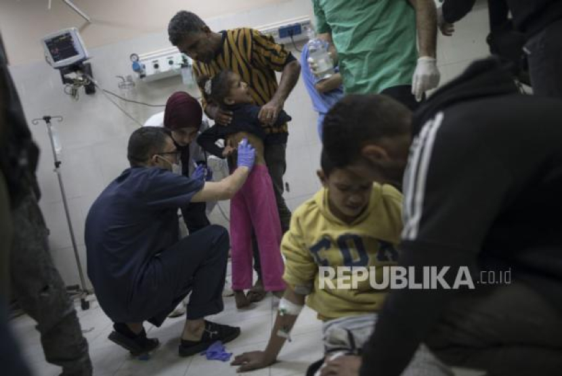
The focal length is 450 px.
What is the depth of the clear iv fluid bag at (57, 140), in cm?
331.4
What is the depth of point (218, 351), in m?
1.71
